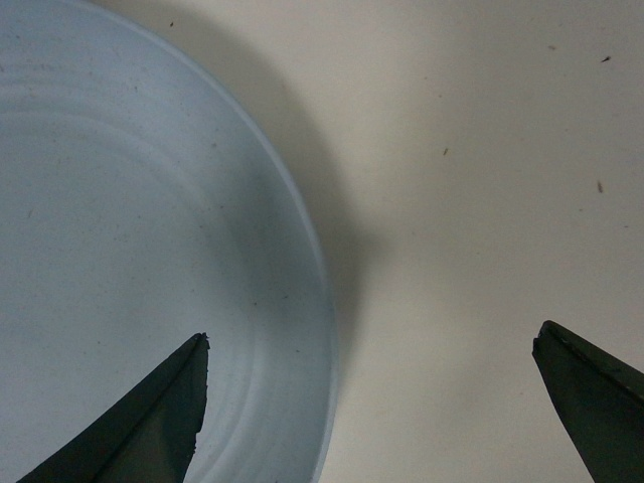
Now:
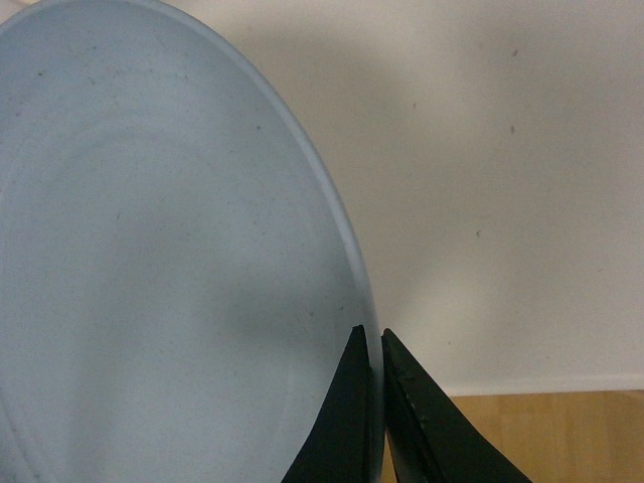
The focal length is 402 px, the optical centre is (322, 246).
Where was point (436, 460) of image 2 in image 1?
on the gripper
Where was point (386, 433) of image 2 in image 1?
on the gripper
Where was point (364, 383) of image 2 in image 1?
on the gripper
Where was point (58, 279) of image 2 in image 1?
out of view
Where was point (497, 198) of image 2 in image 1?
[563, 268]
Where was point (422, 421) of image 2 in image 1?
on the gripper
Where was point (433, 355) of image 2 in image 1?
out of view
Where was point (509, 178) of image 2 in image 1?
[582, 235]
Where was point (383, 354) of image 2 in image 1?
on the gripper
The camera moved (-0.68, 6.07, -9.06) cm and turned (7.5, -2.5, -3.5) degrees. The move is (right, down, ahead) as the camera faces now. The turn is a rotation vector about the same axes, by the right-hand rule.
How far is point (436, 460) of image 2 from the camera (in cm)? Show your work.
In image 1: it moves with the camera, so can't triangulate
Depth by eye ≈ 6.1 cm
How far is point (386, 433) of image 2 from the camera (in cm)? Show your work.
In image 1: it moves with the camera, so can't triangulate
Depth by eye ≈ 8.7 cm
